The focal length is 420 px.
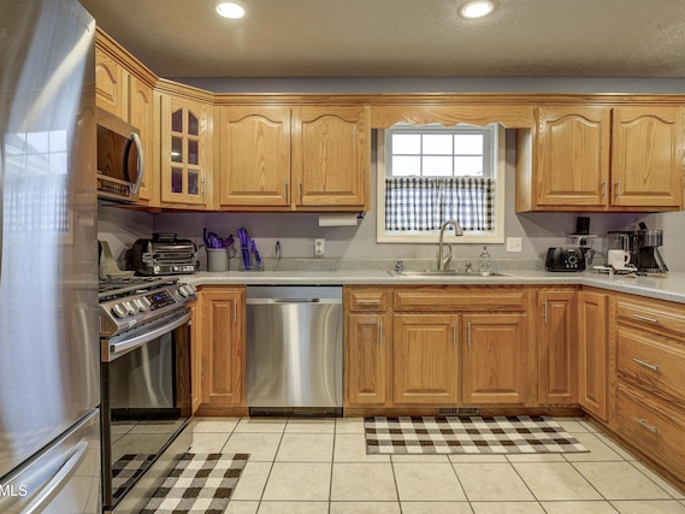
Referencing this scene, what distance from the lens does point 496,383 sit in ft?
8.57

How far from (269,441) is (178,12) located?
2472mm

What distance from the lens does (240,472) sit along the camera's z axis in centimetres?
203

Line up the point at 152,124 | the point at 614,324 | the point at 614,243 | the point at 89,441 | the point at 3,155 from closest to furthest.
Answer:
the point at 3,155
the point at 89,441
the point at 614,324
the point at 152,124
the point at 614,243

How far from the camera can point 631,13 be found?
235 cm

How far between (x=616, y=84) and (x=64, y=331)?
386cm

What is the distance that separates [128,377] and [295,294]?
1128 mm

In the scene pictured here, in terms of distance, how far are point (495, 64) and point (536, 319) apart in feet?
5.94

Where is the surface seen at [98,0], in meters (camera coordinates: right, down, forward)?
(-1.30, -1.36, 2.24)

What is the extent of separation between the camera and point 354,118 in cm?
288

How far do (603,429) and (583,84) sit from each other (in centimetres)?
248

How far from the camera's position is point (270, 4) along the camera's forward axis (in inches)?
90.2

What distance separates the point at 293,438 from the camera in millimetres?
2393

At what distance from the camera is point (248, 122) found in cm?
290

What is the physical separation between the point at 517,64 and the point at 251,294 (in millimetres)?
2451

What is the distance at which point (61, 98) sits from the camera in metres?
1.06

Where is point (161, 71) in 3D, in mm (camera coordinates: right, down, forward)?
(-1344, -1381, 3133)

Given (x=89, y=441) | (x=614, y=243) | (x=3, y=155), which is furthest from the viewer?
(x=614, y=243)

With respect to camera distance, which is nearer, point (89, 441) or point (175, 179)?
point (89, 441)

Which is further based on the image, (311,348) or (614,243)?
(614,243)

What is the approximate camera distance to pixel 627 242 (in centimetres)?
303

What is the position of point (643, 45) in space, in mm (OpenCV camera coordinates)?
(1959, -1379, 2688)
